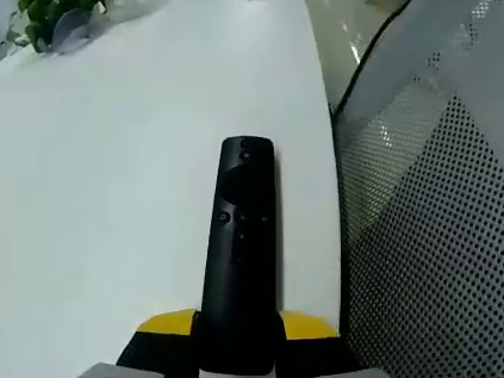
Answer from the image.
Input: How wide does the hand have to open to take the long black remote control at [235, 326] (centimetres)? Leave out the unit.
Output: 4
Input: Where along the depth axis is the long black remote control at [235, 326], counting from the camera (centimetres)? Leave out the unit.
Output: 10
